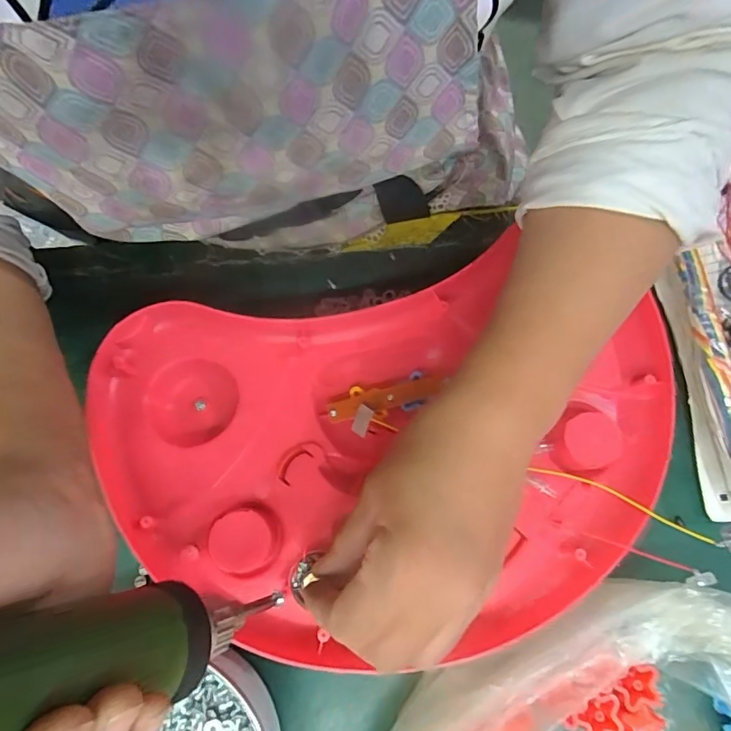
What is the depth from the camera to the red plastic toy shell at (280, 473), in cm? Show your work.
Opposite edges: (87, 427), (674, 427)
Real size across the line of sight: about 34.7 cm
Size in pixels = 674 - 87 = 587 px
Focal length: about 470 px
Distance = focal length * real size / size in pixels = 470 * 34.7 / 587 = 27.8 cm
